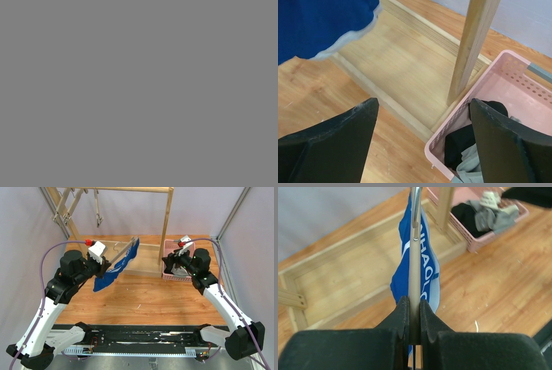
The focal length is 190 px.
Operator: Is my end effector aligned on the upright post at (x=471, y=44) inside 1 inch?
Robot: No.
Operator: Which is nearer to the fingertips of the gripper, the pink basket at (x=519, y=93) or the grey brief at (x=468, y=165)? Reply in plain English.
Robot: closer: the grey brief
Operator: Determine the axial distance between the fingertips and the upright post at (x=471, y=44). (in inches) Reply in plain English.
Robot: Estimated 3.5 inches.
Operator: Before grasping the black brief at (x=462, y=138), does the gripper need to go left?
Robot: No.
Operator: How far forward must the end effector still travel before its fingertips come level with the black brief at (x=462, y=138) in inches? Reply in plain English.
Robot: 2.3 inches.
